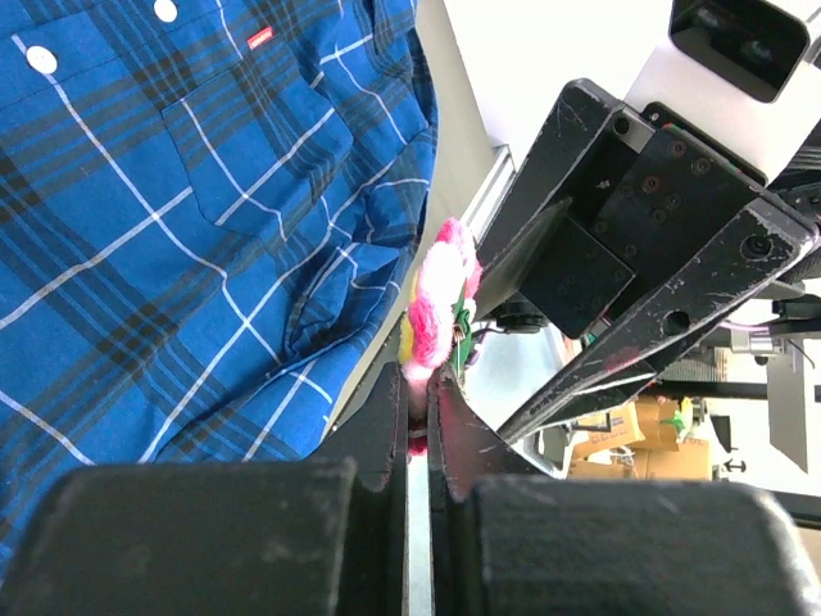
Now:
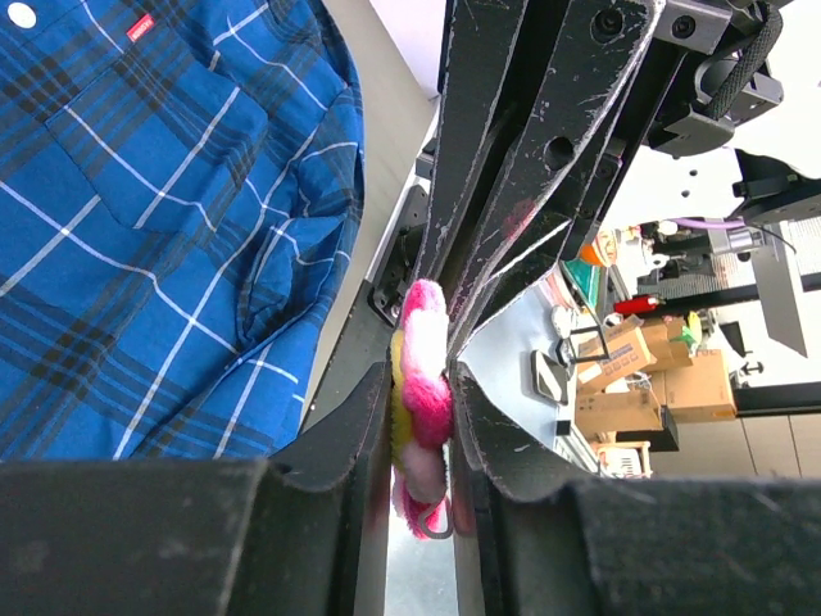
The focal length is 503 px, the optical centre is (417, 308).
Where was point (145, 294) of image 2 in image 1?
[214, 290]
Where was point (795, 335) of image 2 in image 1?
[799, 448]
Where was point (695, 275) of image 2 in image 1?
[696, 362]
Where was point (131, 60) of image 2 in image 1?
[247, 67]
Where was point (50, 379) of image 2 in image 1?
[112, 356]
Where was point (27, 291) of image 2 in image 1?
[111, 267]
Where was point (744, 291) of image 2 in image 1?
[742, 389]
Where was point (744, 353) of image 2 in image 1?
[730, 449]
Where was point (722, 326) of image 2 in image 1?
[713, 418]
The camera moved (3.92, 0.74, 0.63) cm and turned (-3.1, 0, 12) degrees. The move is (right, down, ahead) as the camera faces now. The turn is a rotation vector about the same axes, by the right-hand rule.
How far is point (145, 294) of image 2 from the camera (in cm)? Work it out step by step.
Same point in image 1: (214, 290)
Lens distortion: small
Corrected for the turn = (214, 290) rotated by (3.1, 0, -12) degrees = (212, 306)
Shift in x = 212 - 145 = 67 px
Pixels from centre = 212 - 417 = -205 px
Depth = (focal length · move right - pixels from centre · move ahead) / shift = (503 · 3.92 - (-205) · 0.63) / 67 = (1971.76 - (-129.15)) / 67 = 2100.91 / 67 = 31.4 cm
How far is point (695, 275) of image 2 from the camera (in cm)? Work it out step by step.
Same point in image 1: (696, 362)
Lens distortion: small
Corrected for the turn = (696, 362) rotated by (3.1, 0, -12) degrees = (698, 276)
Shift in x = 698 - 695 = 3 px, too small to triangulate
Estimated depth ≈ 435.2 cm
